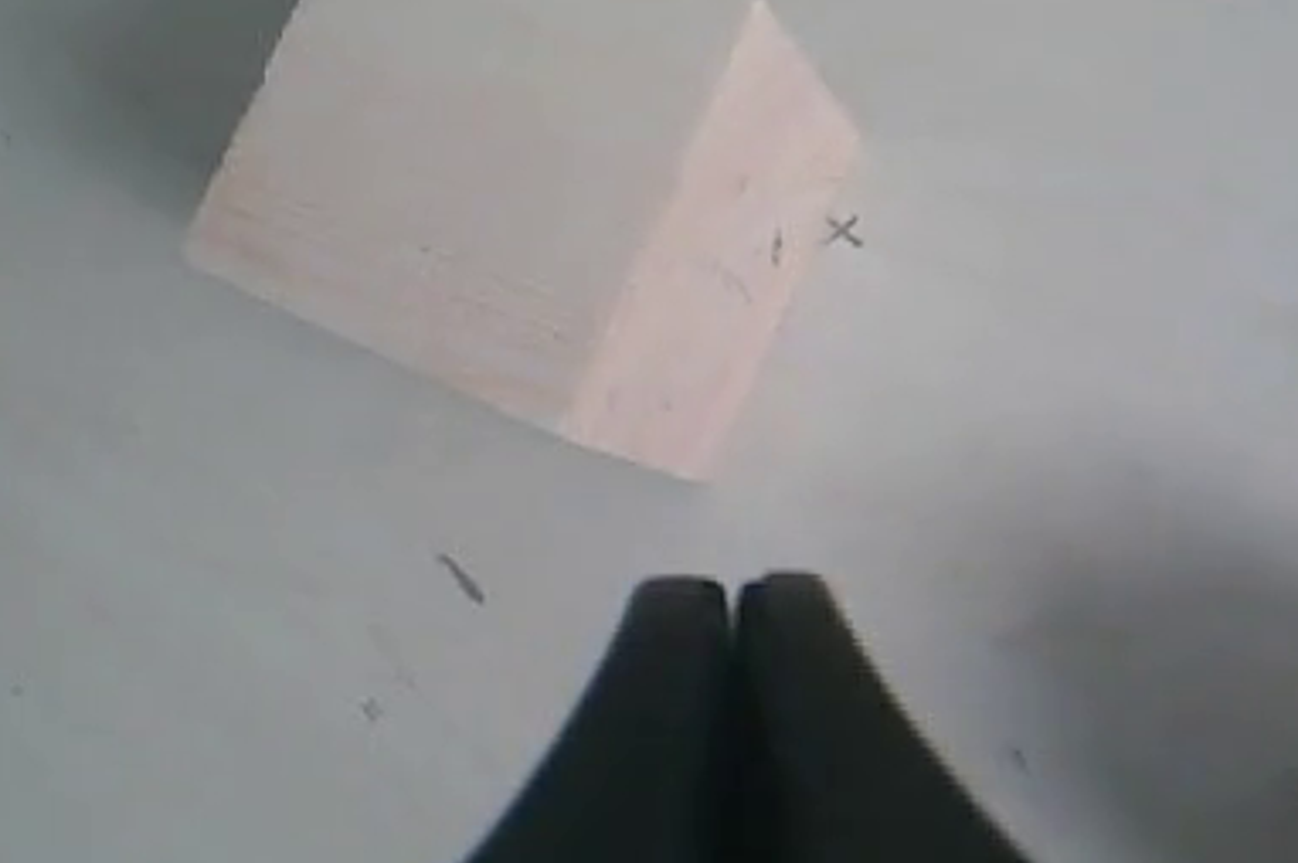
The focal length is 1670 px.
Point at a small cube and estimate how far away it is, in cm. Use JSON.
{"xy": [538, 164], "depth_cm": 27.3}
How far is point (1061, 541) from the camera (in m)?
0.313
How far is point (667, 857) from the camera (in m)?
0.080
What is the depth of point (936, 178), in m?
0.337
